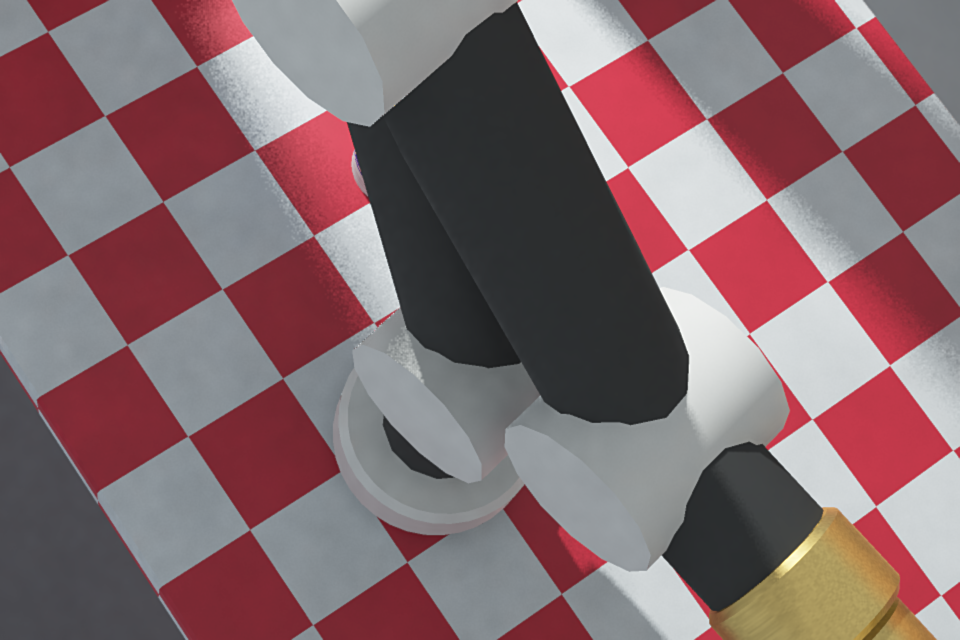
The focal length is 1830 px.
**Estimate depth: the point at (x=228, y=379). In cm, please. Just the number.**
90.7

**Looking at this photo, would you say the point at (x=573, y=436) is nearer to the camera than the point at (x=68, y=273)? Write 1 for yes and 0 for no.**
1

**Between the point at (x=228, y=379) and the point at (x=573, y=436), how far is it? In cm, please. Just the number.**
27.8

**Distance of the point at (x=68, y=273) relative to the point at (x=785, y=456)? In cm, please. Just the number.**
37.7

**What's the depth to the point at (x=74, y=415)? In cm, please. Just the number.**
88.8

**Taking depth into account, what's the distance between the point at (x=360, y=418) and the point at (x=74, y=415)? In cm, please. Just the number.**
14.0

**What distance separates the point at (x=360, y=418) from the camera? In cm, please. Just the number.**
87.7

